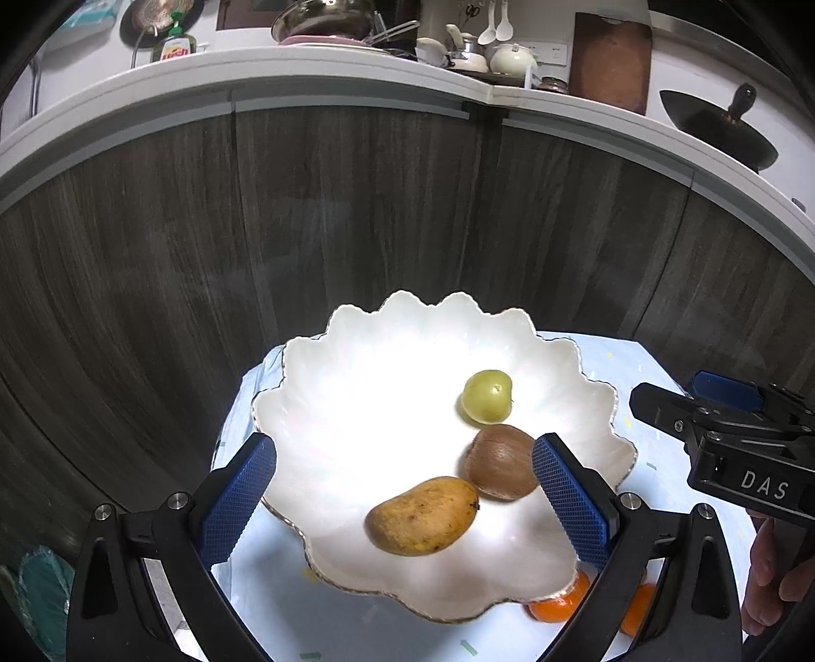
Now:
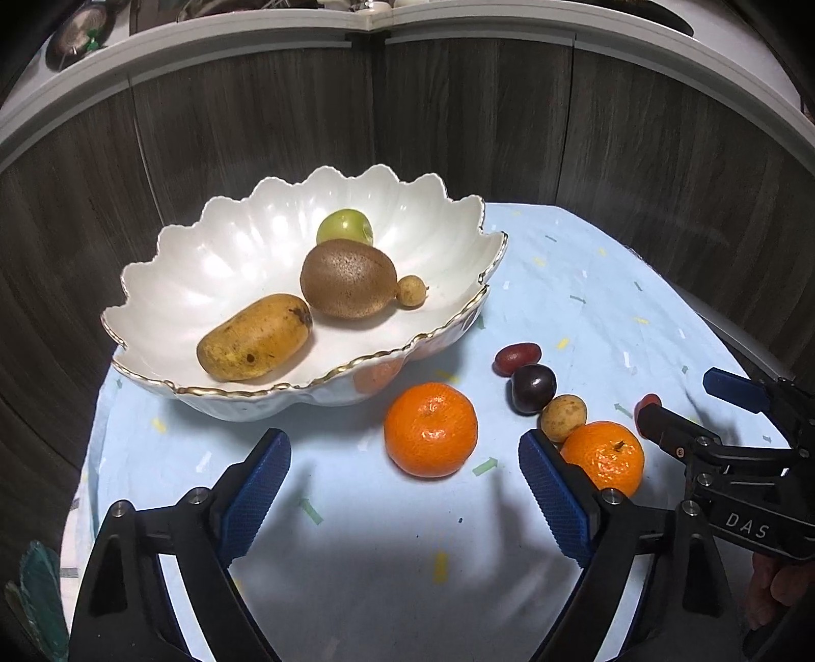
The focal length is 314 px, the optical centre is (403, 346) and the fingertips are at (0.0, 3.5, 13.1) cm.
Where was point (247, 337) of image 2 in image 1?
[437, 532]
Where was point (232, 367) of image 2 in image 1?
[416, 553]
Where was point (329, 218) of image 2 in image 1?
[479, 378]
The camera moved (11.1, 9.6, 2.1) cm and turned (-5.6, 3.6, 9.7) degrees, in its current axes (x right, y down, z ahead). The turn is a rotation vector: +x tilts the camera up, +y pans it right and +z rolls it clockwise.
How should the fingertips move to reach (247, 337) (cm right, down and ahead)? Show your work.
In image 1: (437, 532)
Lens distortion: too large to triangulate
Estimated depth ≈ 15.6 cm
Right of the camera ≈ -8.5 cm
Down from the camera ≈ -0.5 cm
From the fingertips = (right, down, depth) - fingertips = (-8.5, -0.5, 15.6) - (0.0, 3.5, 13.1) = (-8.5, -4.0, 2.5) cm
Between the fingers? no
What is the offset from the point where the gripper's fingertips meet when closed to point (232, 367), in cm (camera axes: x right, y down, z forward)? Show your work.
In image 1: (416, 553)
Lens distortion: too large to triangulate
Estimated depth ≈ 15.4 cm
Right of the camera ≈ -9.4 cm
Down from the camera ≈ 1.2 cm
From the fingertips = (right, down, depth) - fingertips = (-9.4, 1.2, 15.4) - (0.0, 3.5, 13.1) = (-9.4, -2.3, 2.3) cm
Between the fingers? no
